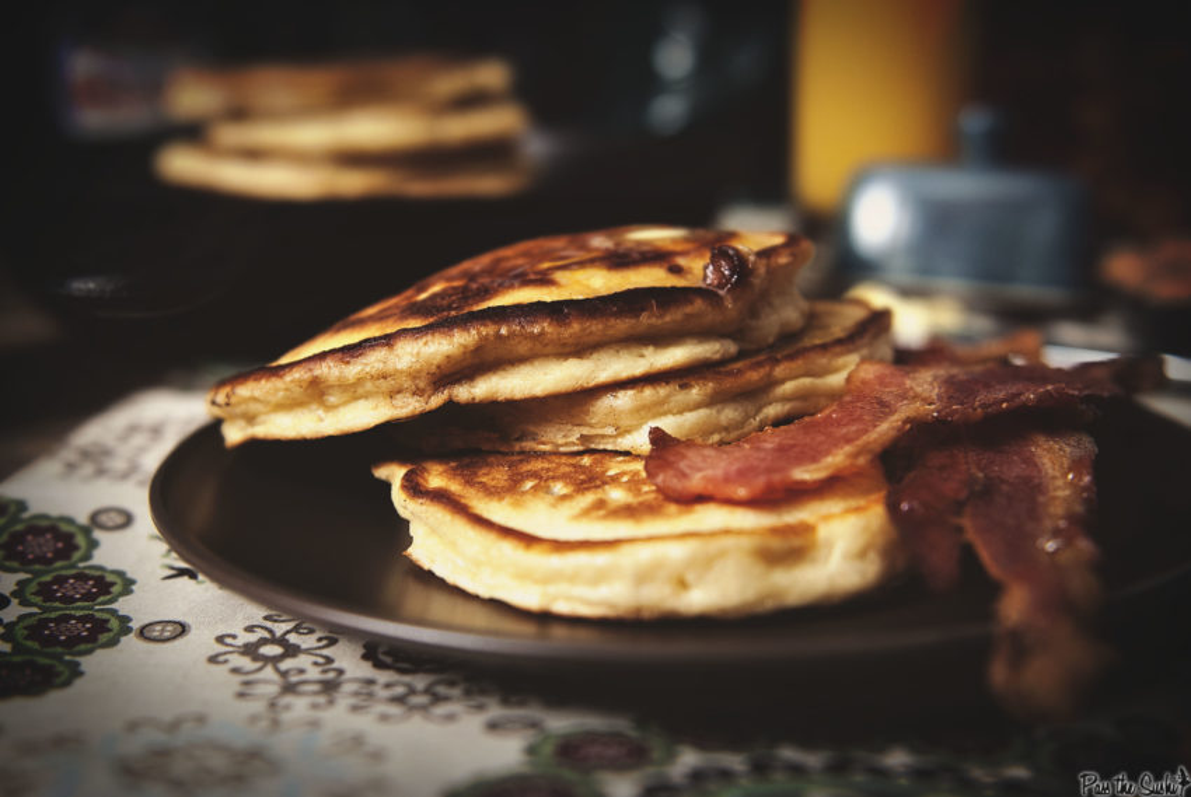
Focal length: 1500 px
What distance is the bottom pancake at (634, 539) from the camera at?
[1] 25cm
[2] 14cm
1
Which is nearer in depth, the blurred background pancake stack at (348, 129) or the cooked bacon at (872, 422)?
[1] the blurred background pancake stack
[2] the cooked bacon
2
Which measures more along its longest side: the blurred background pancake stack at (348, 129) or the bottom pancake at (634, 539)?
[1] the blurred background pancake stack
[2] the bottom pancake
1
